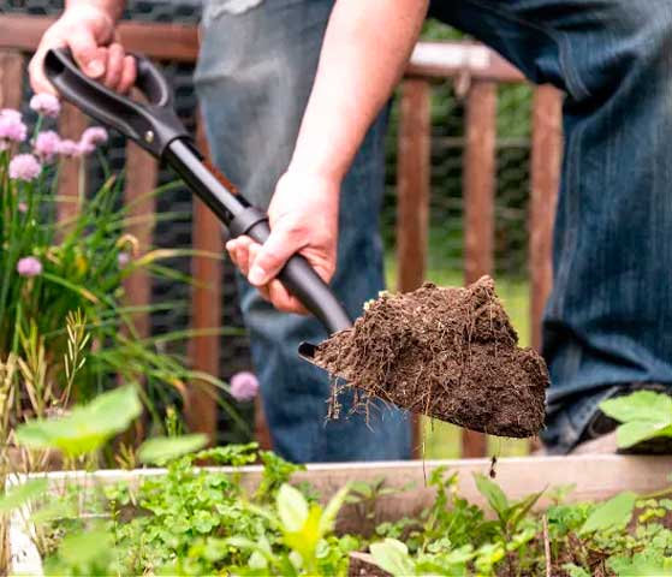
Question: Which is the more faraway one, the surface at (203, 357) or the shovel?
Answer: The surface at (203, 357)

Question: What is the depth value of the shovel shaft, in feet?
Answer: Roughly 5.3 feet

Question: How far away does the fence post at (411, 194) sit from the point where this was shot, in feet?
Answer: Roughly 8.5 feet

